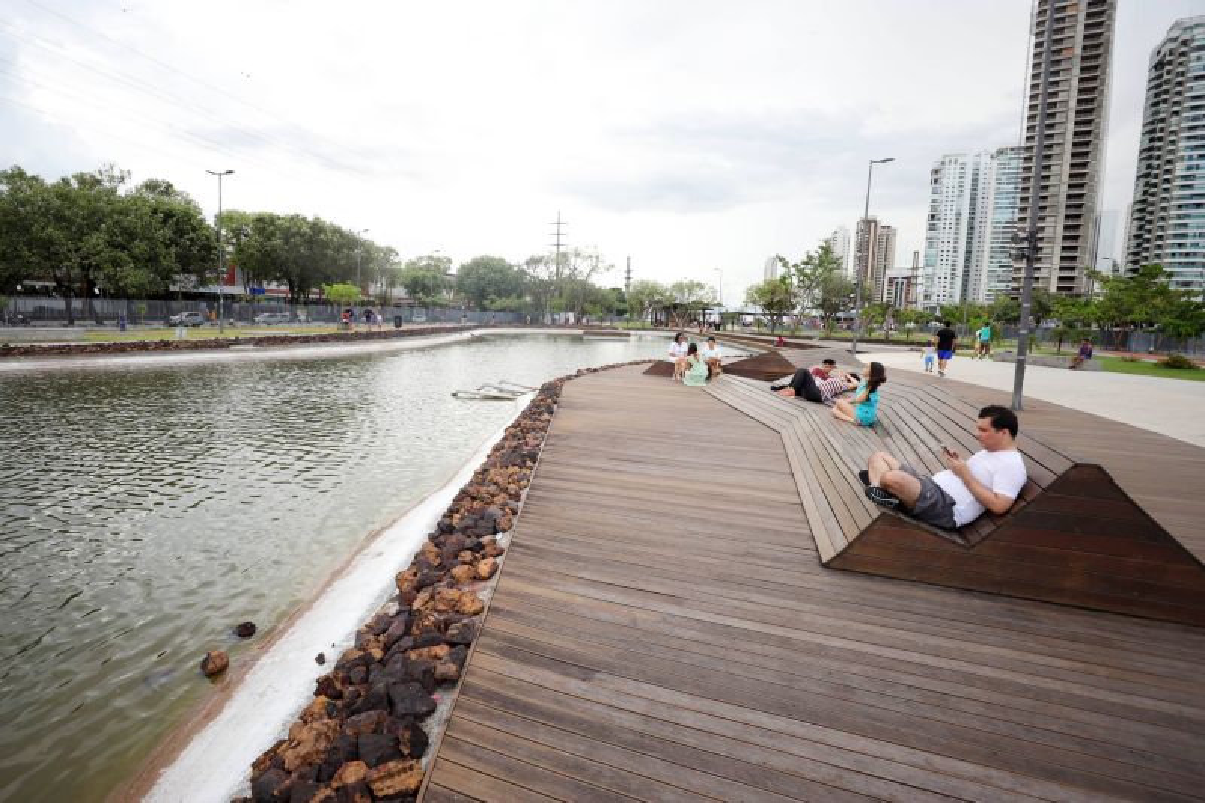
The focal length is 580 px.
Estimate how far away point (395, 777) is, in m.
2.719
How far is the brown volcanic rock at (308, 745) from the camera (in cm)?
317.8
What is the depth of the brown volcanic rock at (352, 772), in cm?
279.5
